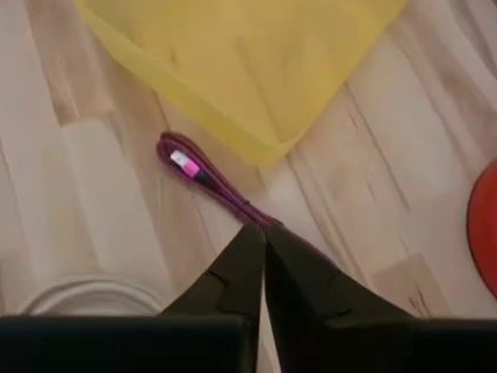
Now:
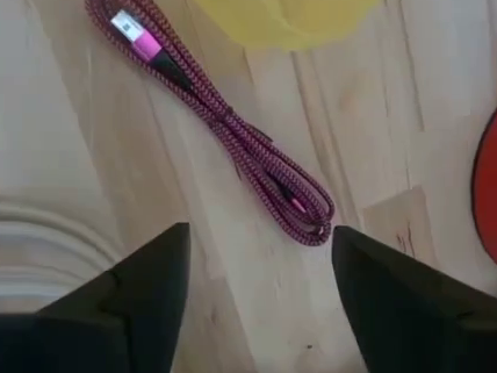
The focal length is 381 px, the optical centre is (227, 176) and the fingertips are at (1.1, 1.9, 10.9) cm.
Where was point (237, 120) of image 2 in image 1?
[252, 208]
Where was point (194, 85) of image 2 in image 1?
[222, 189]
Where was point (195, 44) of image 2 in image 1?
[223, 165]
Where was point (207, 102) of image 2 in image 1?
[231, 198]
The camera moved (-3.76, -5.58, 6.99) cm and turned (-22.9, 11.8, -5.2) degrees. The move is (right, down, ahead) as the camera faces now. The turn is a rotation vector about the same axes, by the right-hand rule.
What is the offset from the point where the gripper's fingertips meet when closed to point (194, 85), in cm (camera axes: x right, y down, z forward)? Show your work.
In image 1: (222, 189)
Lens distortion: small
Without the rotation = (222, 189) rotated by (22.9, -11.8, 5.2) degrees = (144, 24)
Disparity in y = 24 - 85 = -61 px
Pixels from centre = 24 - 176 = -152 px
Depth = (focal length * move down - pixels from centre * move ahead) / disparity = (381 * (-5.58) - (-152) * 6.99) / (-61) = (-2125.98 - (-1062.48)) / (-61) = -1063.5 / (-61) = 17.4 cm
Right of the camera = (x - centre x) * depth / focal length = (194 - 227) * 17.4 / 381 = -1.5 cm
Down from the camera = (y - centre y) * depth / focal length = (85 - 176) * 17.4 / 381 = -4.2 cm
From the fingertips = (right, down, depth) - fingertips = (-1.5, -4.2, 17.4) - (1.1, 1.9, 10.9) = (-2.6, -6.1, 6.5) cm
Between the fingers? no
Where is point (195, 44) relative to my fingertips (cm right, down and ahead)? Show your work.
In image 1: (223, 165)
Lens distortion: small
Without the rotation = (223, 165) rotated by (22.9, -11.8, 5.2) degrees = (147, -5)
Disparity in y = -5 - 44 = -49 px
Pixels from centre = -5 - 176 = -181 px
Depth = (focal length * move down - pixels from centre * move ahead) / disparity = (381 * (-5.58) - (-181) * 6.99) / (-49) = (-2125.98 - (-1265.19)) / (-49) = -860.79 / (-49) = 17.6 cm
Right of the camera = (x - centre x) * depth / focal length = (195 - 227) * 17.6 / 381 = -1.5 cm
Down from the camera = (y - centre y) * depth / focal length = (44 - 176) * 17.6 / 381 = -6.1 cm
From the fingertips = (right, down, depth) - fingertips = (-1.5, -6.1, 17.6) - (1.1, 1.9, 10.9) = (-2.6, -8.0, 6.7) cm
Between the fingers? no
